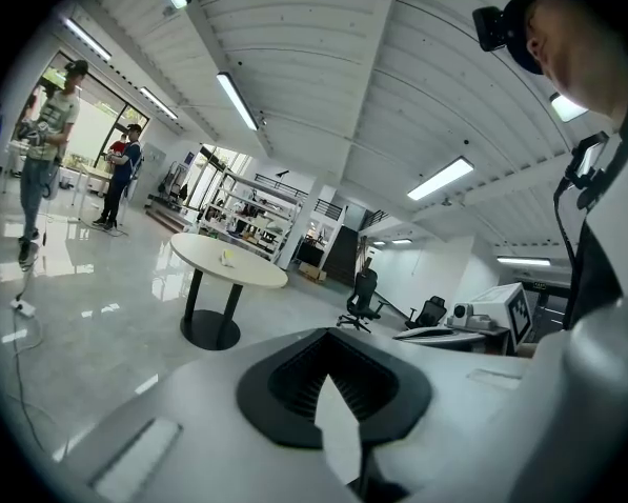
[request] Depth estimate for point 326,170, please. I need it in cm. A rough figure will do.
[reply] about 363 cm
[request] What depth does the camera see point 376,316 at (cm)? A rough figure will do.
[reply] about 246 cm
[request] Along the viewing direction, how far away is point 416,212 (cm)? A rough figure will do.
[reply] about 341 cm
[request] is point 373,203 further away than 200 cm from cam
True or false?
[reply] true
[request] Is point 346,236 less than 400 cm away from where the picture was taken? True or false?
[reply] false
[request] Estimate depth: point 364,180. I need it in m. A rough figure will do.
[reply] about 3.29 m
